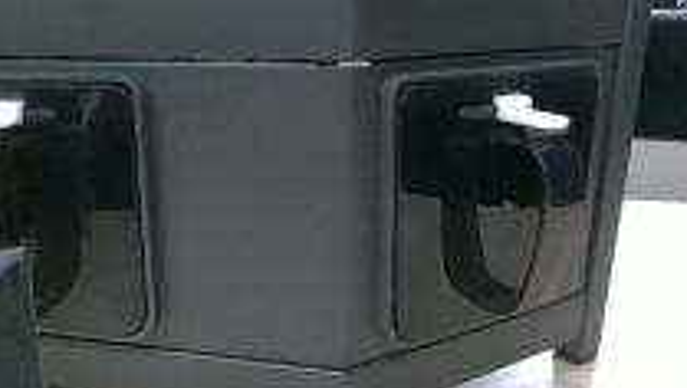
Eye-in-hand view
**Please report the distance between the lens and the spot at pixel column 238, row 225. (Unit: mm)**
About 178mm.

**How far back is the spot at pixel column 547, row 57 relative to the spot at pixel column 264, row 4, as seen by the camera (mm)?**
About 26mm.

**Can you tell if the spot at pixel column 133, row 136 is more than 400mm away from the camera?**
No.

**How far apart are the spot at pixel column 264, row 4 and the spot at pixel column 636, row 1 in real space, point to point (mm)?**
About 104mm.

